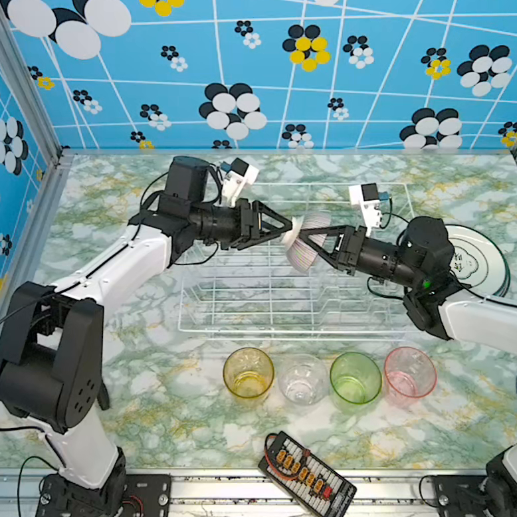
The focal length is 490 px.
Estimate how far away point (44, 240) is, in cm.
107.9
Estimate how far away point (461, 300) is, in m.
0.649
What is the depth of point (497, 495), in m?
0.664
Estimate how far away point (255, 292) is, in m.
0.983
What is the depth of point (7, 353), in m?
0.480
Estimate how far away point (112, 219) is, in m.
1.102
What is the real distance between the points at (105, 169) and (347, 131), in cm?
60.3
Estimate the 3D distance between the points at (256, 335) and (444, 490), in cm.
38.7
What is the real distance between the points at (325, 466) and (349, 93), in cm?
76.4
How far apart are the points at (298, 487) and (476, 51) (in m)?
0.912
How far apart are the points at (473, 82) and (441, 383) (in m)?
0.666
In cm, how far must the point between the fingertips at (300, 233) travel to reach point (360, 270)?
11.2
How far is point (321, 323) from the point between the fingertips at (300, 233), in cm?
21.1
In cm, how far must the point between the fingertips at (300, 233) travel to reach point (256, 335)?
24.9
